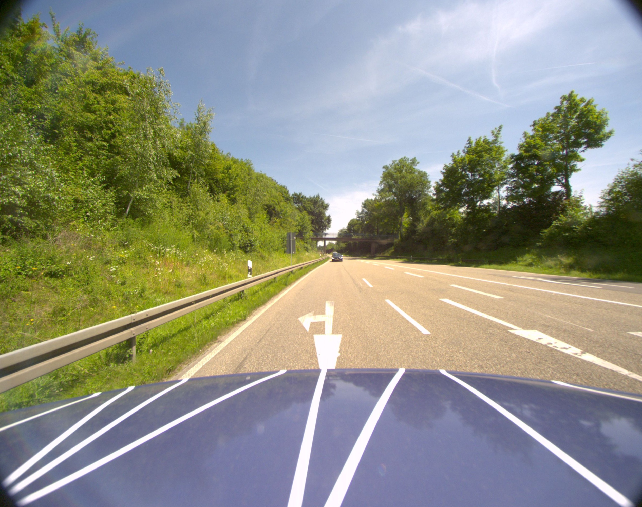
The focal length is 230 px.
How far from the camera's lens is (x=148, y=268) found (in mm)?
9650

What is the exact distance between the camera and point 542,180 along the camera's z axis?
67.3ft

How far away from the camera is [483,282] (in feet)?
35.3

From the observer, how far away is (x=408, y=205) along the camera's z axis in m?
46.5

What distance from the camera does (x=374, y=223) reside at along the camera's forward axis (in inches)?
2431

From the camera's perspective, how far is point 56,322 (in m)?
4.87

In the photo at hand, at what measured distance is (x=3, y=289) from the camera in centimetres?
504

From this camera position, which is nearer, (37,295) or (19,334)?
(19,334)

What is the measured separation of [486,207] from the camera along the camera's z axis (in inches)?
1036

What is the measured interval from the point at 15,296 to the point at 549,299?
13.9 meters

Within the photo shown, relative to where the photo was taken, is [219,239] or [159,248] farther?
[219,239]

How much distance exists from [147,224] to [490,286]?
17923 mm

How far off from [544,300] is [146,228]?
53.3ft

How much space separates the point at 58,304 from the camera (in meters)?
5.09

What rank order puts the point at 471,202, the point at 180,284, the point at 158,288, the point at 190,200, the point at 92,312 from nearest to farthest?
the point at 92,312, the point at 158,288, the point at 180,284, the point at 190,200, the point at 471,202

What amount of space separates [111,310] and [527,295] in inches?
499

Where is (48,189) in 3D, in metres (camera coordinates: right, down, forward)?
(-8.07, -1.88, 6.95)

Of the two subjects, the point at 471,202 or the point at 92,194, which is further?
the point at 471,202

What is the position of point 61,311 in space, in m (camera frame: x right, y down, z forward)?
(-5.58, 1.26, 5.06)

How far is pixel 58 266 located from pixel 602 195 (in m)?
29.2

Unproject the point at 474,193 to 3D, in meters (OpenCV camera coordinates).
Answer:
(16.87, -6.61, 25.12)

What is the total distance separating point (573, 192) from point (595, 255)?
662 cm

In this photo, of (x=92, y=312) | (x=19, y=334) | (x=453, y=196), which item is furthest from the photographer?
(x=453, y=196)
